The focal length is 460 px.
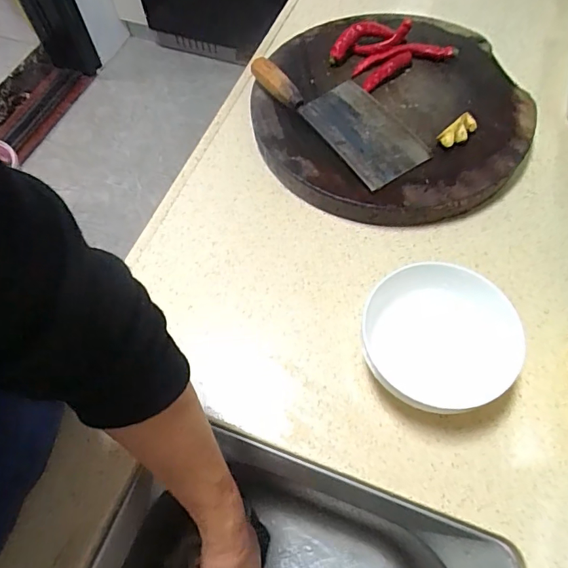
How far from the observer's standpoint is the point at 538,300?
0.530 metres

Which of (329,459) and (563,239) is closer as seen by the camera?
(329,459)

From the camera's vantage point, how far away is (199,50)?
6.702 feet

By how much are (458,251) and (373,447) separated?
0.860 feet

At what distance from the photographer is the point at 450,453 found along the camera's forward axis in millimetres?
451

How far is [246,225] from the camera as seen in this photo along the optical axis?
1.907ft

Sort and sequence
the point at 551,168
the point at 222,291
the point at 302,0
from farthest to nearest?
the point at 302,0, the point at 551,168, the point at 222,291

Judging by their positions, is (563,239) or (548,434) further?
(563,239)

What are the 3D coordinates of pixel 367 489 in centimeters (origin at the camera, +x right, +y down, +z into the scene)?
(8.1, 20.0, 44.6)

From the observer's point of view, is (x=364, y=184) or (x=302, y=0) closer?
(x=364, y=184)

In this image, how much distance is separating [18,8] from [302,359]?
2265 mm

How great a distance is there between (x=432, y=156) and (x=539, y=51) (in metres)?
0.349

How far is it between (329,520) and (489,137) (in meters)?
0.531

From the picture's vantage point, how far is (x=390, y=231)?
576 millimetres

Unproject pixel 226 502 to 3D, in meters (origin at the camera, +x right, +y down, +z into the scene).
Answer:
(-0.050, 0.190, 0.395)

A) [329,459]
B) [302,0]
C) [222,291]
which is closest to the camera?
[329,459]

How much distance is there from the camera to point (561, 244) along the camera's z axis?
1.826 feet

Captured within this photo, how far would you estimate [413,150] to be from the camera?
1.896ft

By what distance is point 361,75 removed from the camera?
2.102 ft

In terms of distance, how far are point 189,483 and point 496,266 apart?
1.389ft

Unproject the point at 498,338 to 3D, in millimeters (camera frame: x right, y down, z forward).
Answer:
(197, 50, 417)

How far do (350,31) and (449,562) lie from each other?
26.32 inches

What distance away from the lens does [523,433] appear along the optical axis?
18.08 inches
